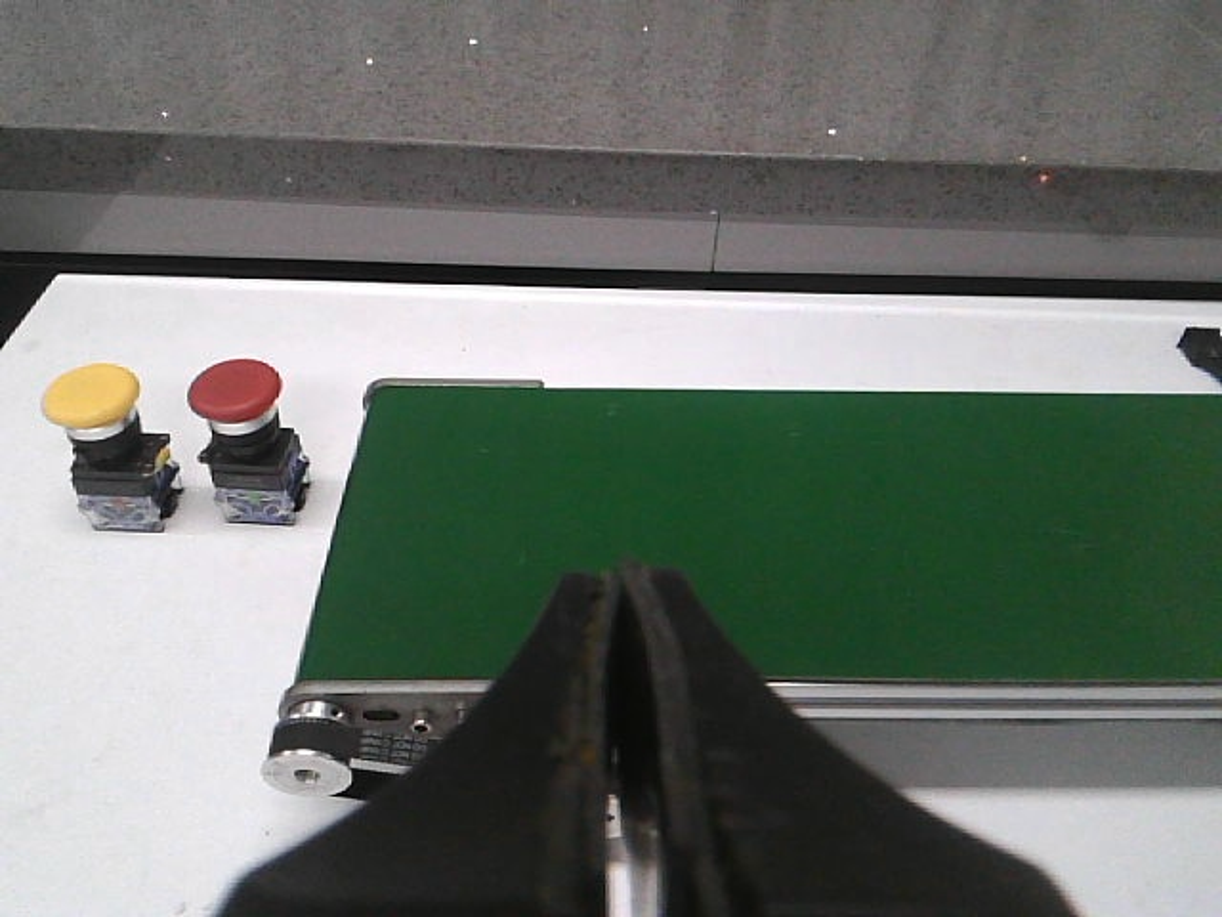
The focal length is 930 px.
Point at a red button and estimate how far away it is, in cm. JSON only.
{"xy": [235, 390], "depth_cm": 40.4}
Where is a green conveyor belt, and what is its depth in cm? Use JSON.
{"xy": [863, 535], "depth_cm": 36.4}
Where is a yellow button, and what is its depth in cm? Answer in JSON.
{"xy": [90, 396], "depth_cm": 39.8}
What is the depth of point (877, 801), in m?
0.068
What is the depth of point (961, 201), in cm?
56.8
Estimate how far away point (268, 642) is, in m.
0.398
